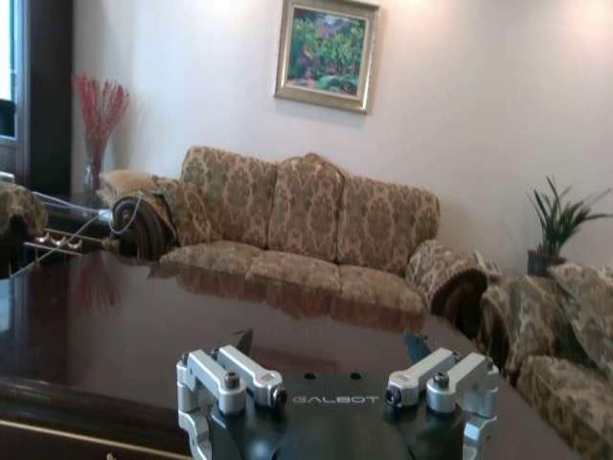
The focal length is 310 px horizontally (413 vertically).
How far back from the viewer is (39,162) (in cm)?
251.9

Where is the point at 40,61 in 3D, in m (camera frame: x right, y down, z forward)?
(-2.123, -1.022, 2.446)

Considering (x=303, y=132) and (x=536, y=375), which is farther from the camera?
(x=303, y=132)

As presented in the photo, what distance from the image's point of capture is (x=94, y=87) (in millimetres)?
2579

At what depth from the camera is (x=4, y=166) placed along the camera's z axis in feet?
8.072

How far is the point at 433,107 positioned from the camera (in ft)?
8.652

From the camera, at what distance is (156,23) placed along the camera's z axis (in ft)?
8.820

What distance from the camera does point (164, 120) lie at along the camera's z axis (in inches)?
108.47

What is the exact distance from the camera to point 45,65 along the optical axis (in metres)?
2.487

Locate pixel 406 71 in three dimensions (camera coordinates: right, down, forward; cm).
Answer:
(82.0, -103.5, 262.5)

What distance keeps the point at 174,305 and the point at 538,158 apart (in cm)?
294.4

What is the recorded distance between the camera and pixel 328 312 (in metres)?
1.272

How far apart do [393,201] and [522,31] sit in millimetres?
1559

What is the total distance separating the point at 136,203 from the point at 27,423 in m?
1.366

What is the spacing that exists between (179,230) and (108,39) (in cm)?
172.4

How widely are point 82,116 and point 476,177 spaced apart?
3523 mm

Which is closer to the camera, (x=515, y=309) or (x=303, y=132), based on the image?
(x=515, y=309)

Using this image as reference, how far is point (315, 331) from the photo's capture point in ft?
3.579

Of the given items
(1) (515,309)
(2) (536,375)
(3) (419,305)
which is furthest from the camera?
(3) (419,305)

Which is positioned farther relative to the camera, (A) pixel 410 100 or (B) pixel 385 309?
(A) pixel 410 100

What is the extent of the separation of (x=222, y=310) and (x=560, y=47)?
10.178 feet

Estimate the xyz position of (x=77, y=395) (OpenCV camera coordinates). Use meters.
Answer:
(-0.484, 0.250, 0.642)

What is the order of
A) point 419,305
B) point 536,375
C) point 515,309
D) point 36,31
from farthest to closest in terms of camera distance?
point 36,31 → point 419,305 → point 515,309 → point 536,375
